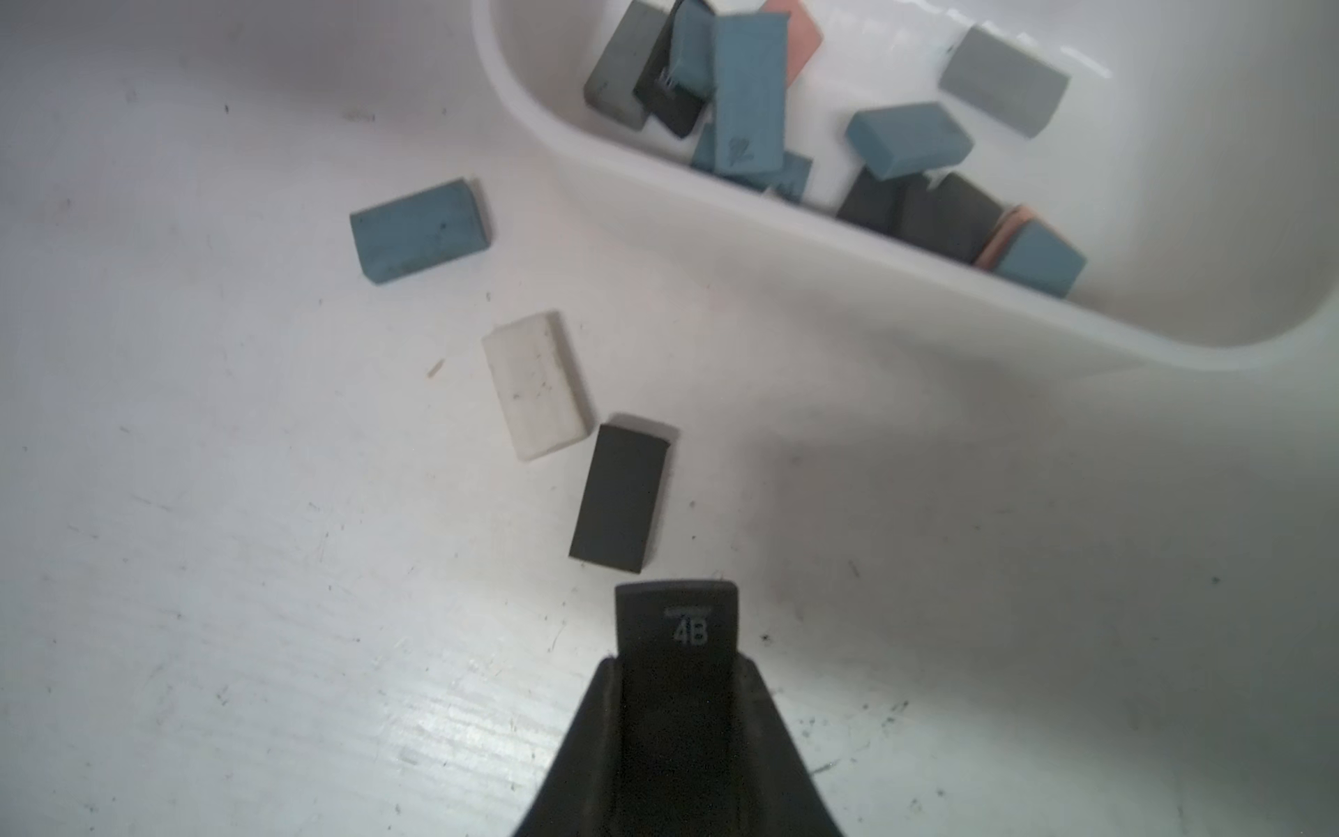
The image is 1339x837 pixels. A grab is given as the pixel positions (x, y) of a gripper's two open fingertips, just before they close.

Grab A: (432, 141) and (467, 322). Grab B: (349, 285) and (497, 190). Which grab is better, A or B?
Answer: A

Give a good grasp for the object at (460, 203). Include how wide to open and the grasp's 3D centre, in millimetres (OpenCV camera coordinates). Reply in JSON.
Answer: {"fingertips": [[409, 181], [442, 294]], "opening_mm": 47, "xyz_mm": [-95, -64, 183]}

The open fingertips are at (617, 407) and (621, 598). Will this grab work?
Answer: Yes

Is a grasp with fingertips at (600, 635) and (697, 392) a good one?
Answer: Yes

